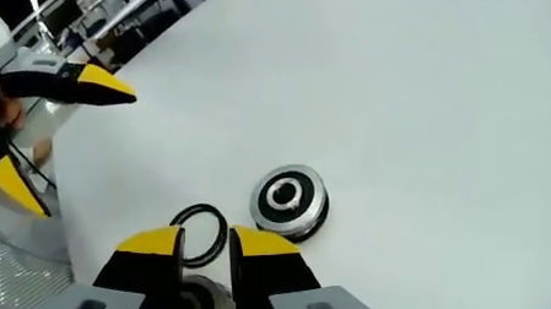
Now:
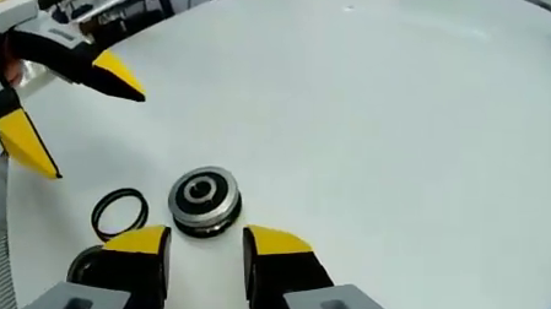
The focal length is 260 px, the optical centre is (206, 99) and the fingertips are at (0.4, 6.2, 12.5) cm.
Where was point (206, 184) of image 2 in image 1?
[290, 186]
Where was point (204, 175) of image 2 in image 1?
[285, 177]
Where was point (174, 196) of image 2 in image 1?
[257, 205]
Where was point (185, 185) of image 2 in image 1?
[267, 191]
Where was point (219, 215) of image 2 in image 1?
[310, 218]
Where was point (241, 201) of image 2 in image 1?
[328, 199]
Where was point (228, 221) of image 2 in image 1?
[318, 222]
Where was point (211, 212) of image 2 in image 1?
[302, 217]
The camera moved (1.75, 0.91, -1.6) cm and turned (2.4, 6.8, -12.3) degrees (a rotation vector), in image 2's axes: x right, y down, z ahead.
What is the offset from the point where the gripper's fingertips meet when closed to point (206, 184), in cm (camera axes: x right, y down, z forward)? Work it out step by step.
In image 1: (290, 186)
Lens distortion: too large to triangulate
Depth by eye ≈ 14.9 cm
Right of the camera ≈ 0.0 cm
Down from the camera ≈ 5.1 cm
Offset = (right, down, depth) − fingertips = (0.0, 5.1, 14.9) − (0.4, 6.2, 12.5) = (-0.4, -1.1, 2.4) cm
Between the fingers? no
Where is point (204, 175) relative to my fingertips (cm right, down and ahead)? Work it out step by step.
In image 1: (285, 177)
Lens distortion: too large to triangulate
Depth by eye ≈ 15.5 cm
Right of the camera ≈ -0.2 cm
Down from the camera ≈ 4.7 cm
Offset = (right, down, depth) − fingertips = (-0.2, 4.7, 15.5) − (0.4, 6.2, 12.5) = (-0.6, -1.5, 3.0) cm
Between the fingers? no
